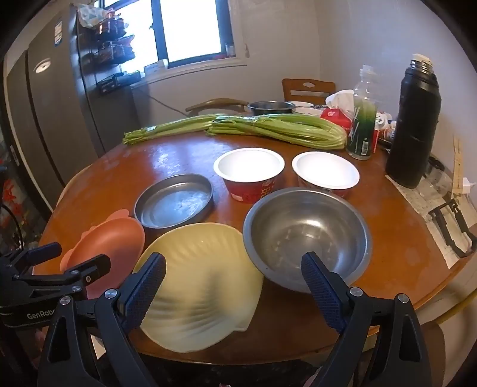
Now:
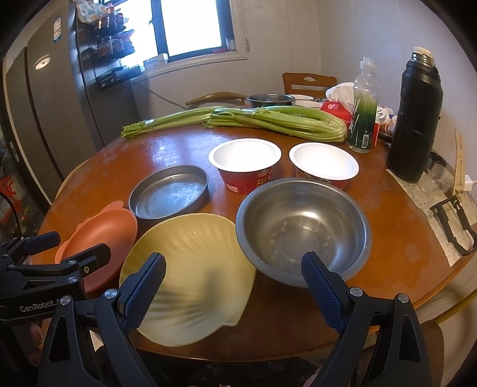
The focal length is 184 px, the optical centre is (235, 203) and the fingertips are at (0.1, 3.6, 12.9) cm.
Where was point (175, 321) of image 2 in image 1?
[186, 326]
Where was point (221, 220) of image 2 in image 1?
[228, 229]
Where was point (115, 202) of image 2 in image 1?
[120, 210]
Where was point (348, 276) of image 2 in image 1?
[351, 281]
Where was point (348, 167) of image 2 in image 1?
[349, 176]
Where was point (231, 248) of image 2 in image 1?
[238, 256]
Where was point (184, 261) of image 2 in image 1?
[192, 269]
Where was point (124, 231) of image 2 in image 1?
[131, 240]
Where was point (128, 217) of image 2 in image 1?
[134, 226]
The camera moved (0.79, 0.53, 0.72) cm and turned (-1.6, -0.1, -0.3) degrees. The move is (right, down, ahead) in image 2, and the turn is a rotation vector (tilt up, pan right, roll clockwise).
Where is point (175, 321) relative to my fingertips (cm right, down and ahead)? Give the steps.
In image 1: (186, 326)
Lens distortion: too large to triangulate
Depth by eye: about 14.4 cm
Right of the camera: about -5.8 cm
Down from the camera: about 11.3 cm
Offset = (right, down, depth) - fingertips = (-5.8, 11.3, 14.4) - (0.1, 3.6, 12.9) = (-5.9, 7.7, 1.5) cm
Between the fingers? no
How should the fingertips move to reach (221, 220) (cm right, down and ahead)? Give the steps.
In image 1: (228, 229)
Lens distortion: small
Without the rotation = (228, 229) rotated by (1.6, 0.1, 0.3) degrees = (228, 224)
Disparity in x = 228 - 221 = 7 px, too small to triangulate
Depth by eye: about 21.3 cm
Right of the camera = (x - centre x) * depth / focal length = (221 - 235) * 21.3 / 184 = -1.6 cm
Down from the camera = (y - centre y) * depth / focal length = (220 - 203) * 21.3 / 184 = 2.0 cm
Offset = (right, down, depth) - fingertips = (-1.6, 2.0, 21.3) - (0.1, 3.6, 12.9) = (-1.7, -1.6, 8.4) cm
Between the fingers? no
